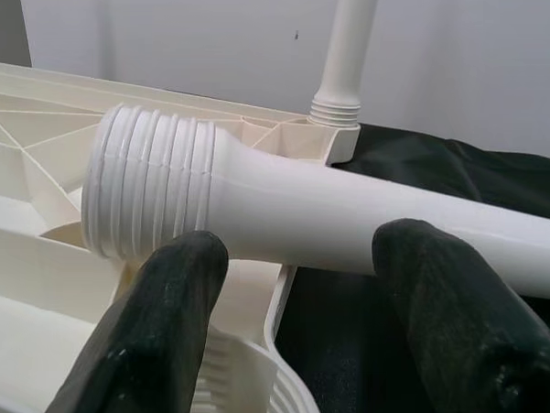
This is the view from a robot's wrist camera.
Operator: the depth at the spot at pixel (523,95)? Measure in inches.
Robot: 19.6 inches
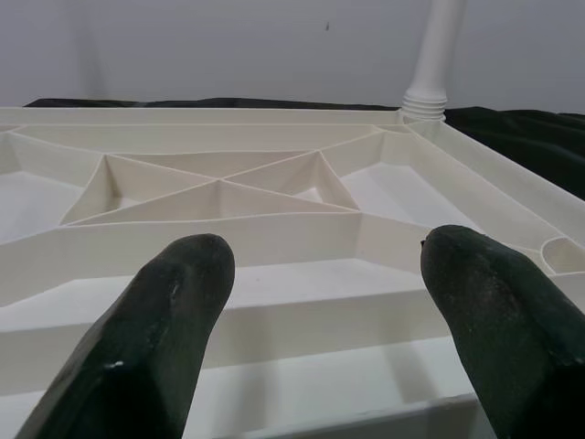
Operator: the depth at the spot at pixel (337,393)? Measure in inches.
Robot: 5.7 inches
